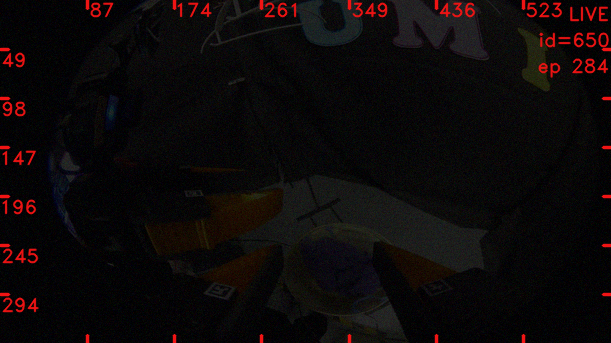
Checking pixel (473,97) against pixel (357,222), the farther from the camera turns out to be pixel (357,222).
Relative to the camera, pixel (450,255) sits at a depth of 467 mm.
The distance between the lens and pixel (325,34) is 472 mm.
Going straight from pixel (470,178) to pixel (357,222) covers 509 mm.
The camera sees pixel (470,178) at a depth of 481 mm.
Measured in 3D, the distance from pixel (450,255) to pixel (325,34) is 1042 mm.
